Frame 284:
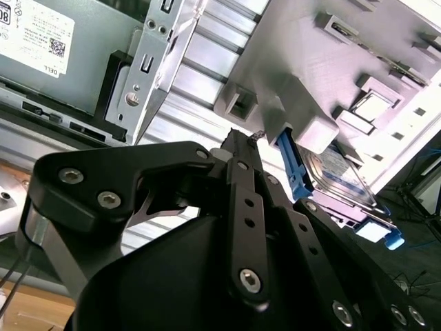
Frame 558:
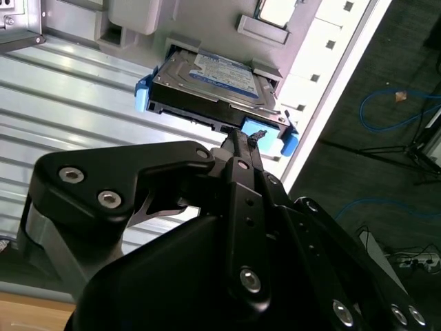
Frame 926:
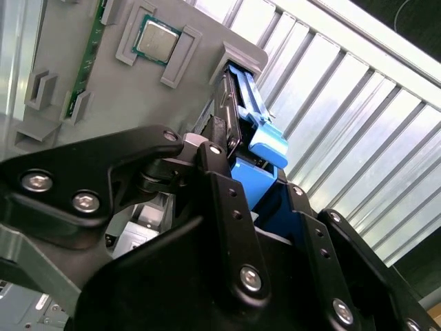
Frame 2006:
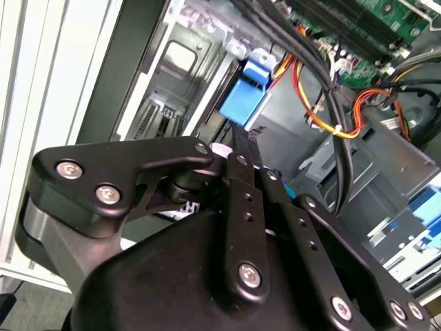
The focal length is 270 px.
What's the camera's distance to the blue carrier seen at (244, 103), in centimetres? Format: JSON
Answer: {"estimate_cm": 18.4}
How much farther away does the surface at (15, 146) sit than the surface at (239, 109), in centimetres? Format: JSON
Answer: {"estimate_cm": 19.2}
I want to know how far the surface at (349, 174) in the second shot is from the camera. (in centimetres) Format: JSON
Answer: {"estimate_cm": 138.5}
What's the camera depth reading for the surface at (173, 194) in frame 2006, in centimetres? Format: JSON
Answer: {"estimate_cm": 11.2}
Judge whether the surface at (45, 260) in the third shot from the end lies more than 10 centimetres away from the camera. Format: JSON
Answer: {"estimate": false}
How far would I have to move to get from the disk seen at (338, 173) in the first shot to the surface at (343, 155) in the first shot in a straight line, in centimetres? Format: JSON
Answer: {"estimate_cm": 7.4}
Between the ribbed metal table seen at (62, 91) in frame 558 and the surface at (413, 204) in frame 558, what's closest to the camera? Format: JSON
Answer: {"estimate": "ribbed metal table seen at (62, 91) in frame 558"}
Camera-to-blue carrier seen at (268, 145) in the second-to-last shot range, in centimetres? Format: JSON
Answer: {"estimate_cm": 13.0}
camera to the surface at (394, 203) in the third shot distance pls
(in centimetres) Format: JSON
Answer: {"estimate_cm": 38.5}
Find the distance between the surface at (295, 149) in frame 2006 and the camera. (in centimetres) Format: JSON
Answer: {"estimate_cm": 38.5}
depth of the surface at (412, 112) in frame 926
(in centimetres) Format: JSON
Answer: {"estimate_cm": 31.6}
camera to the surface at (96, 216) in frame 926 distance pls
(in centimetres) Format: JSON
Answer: {"estimate_cm": 6.5}
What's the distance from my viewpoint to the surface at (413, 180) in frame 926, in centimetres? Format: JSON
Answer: {"estimate_cm": 36.5}
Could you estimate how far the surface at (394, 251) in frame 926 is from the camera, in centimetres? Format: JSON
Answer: {"estimate_cm": 43.4}
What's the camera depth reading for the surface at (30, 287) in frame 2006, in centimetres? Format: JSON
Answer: {"estimate_cm": 195.9}
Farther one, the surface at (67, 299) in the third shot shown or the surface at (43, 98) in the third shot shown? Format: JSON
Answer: {"estimate": "surface at (43, 98) in the third shot shown"}
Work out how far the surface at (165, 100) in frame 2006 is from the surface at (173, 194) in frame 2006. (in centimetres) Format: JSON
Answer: {"estimate_cm": 25.1}
